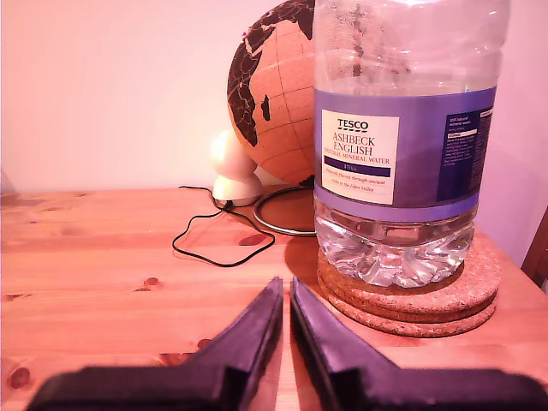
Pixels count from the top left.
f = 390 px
Operator: Range to the globe at (272, 91)?
Robot: 17.6 in
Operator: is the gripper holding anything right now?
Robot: no, nothing
Operator: What's the camera depth reading for the spot at (371, 159)?
Robot: 12.3 in
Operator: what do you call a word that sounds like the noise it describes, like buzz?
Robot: that's called onomatopoeia.
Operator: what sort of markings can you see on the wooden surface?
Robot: it has dark knots scattered through the wood grain.
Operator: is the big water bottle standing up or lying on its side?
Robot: standing upright
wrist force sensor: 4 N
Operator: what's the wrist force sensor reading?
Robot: 4 newtons
